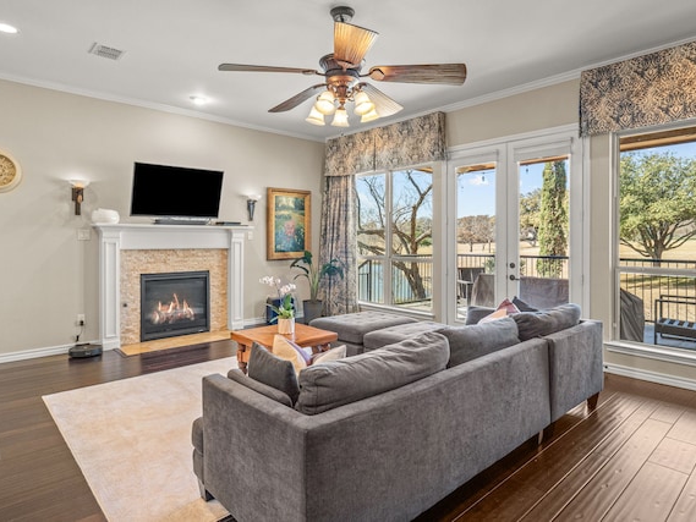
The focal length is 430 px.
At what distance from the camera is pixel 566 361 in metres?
2.79

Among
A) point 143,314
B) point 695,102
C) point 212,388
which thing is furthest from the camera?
point 143,314

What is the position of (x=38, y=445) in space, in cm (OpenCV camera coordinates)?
(-190, 114, 264)

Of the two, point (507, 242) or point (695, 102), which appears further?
point (507, 242)

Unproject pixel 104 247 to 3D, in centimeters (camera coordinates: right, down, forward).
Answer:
(-274, -15, 484)

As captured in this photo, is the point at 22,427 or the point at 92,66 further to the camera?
the point at 92,66

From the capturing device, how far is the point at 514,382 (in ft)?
7.70

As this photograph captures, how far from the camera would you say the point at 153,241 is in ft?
17.4

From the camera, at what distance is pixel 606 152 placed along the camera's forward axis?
4.07m

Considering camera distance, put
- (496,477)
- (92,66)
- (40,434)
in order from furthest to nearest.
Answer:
(92,66)
(40,434)
(496,477)

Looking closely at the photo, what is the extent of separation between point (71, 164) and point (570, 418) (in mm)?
5387

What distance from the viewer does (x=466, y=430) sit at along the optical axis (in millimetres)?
2018

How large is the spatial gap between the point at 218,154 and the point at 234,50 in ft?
7.50

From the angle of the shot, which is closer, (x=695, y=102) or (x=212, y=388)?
(x=212, y=388)

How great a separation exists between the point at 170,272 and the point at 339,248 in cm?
246

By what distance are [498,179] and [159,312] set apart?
4.41 m

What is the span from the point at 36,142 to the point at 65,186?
51 cm

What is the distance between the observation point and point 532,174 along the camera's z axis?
465cm

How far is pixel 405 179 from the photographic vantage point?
6.02 metres

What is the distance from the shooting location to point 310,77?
447 centimetres

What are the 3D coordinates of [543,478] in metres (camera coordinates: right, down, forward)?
(1.03, 1.15, 2.27)

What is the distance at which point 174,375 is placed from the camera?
157 inches

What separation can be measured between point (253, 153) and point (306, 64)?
2422 millimetres
